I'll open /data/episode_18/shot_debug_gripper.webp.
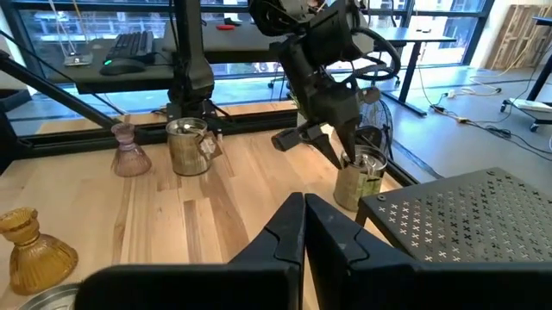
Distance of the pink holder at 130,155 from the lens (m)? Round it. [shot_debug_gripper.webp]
~0.5 m
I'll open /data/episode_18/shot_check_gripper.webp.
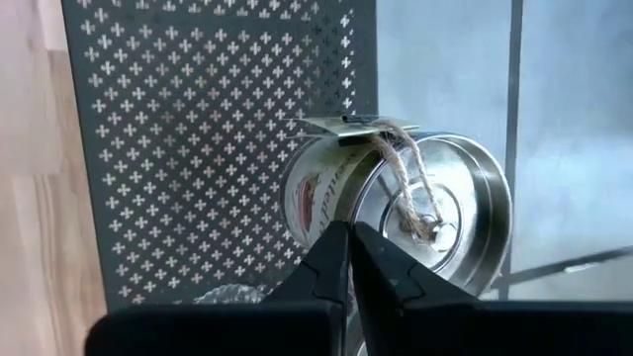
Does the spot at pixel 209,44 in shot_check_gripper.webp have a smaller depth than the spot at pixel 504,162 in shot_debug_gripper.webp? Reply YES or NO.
YES
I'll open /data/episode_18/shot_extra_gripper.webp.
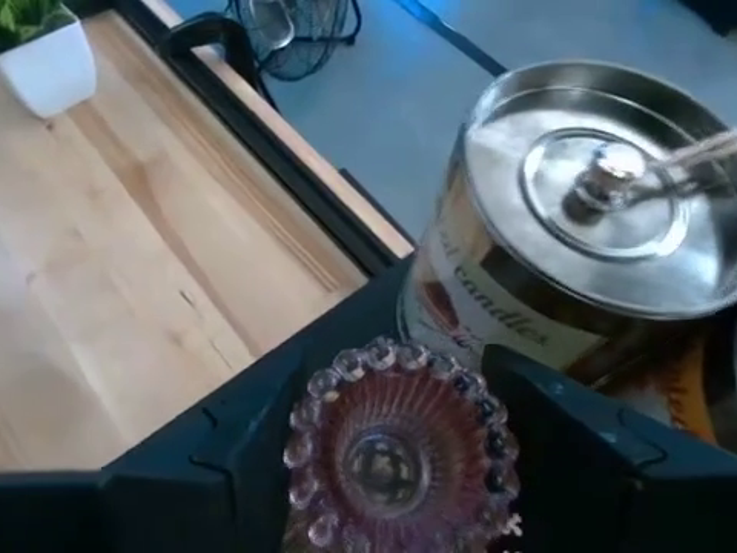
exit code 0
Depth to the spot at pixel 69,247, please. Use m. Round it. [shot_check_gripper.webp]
~0.3 m
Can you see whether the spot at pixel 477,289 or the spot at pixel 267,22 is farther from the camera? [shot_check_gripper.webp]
The spot at pixel 267,22
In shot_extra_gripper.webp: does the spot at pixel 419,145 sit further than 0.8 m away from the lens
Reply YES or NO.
YES
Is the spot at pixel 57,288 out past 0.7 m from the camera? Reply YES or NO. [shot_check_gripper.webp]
NO
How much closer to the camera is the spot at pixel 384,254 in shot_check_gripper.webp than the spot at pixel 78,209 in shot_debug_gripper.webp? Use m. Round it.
0.4 m
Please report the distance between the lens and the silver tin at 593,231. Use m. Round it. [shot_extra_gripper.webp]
~0.1 m
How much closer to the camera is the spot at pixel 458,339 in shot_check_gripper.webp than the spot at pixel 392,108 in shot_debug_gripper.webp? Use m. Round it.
3.3 m
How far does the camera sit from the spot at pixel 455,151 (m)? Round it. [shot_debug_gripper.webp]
~2.5 m
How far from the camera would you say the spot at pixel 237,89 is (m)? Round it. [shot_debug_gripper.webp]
~3.3 m
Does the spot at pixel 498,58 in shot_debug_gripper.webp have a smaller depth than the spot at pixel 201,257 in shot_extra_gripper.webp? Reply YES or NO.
NO
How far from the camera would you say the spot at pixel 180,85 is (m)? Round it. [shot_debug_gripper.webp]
~0.6 m
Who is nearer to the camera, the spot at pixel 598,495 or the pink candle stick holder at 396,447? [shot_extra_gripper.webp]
The spot at pixel 598,495
